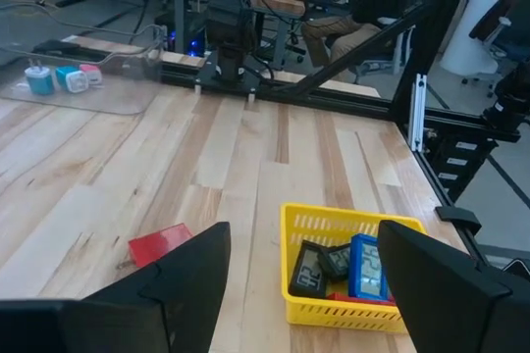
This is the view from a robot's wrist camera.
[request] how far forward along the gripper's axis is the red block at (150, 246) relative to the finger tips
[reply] 6.4in
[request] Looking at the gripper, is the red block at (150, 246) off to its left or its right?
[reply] left
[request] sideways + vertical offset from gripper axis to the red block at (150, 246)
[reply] left: 5.2in, down: 4.1in
